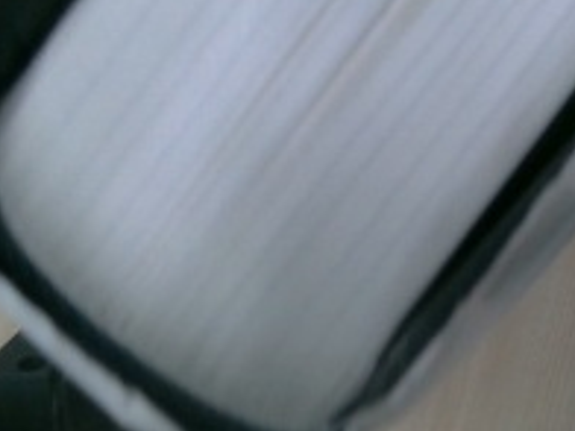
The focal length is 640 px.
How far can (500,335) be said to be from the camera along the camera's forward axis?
237 mm

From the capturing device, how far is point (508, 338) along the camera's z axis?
0.236 metres

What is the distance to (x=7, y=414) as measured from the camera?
70mm

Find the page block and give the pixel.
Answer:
[288,139]

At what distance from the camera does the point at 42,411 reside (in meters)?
0.070

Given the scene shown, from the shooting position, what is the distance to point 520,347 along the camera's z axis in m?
0.235
